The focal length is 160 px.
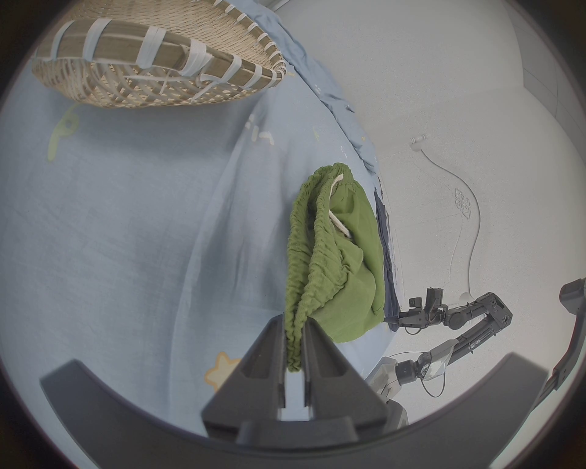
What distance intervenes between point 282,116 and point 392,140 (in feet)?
5.24

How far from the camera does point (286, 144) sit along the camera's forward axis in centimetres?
22.1

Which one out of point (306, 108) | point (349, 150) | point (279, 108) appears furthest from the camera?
point (349, 150)

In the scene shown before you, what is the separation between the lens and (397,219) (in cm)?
100.1

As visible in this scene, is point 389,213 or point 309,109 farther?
point 389,213

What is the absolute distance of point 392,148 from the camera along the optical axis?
1173 mm

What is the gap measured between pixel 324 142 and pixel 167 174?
1.238 ft

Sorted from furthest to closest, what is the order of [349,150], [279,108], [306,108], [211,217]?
[349,150] → [306,108] → [279,108] → [211,217]

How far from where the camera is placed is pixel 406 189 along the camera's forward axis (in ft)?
3.29

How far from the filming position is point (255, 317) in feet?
0.41

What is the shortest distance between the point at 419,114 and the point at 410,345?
2.02 m

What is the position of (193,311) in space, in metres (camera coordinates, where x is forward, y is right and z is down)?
(0.089, -0.067, 0.052)

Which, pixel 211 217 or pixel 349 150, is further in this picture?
pixel 349 150

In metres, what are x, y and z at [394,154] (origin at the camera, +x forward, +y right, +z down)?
(1.150, 0.890, -0.704)

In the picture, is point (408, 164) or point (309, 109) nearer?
point (309, 109)

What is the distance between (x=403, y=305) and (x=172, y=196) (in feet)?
3.77

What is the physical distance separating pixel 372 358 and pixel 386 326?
0.21 m

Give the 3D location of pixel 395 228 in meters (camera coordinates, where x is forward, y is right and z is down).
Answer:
(0.996, 0.719, -0.042)

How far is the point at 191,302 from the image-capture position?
0.296 feet

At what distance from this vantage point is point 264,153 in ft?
0.58

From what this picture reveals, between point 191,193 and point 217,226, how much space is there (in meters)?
0.03

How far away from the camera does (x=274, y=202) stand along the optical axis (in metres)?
0.18

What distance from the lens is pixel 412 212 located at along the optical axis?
0.94 meters
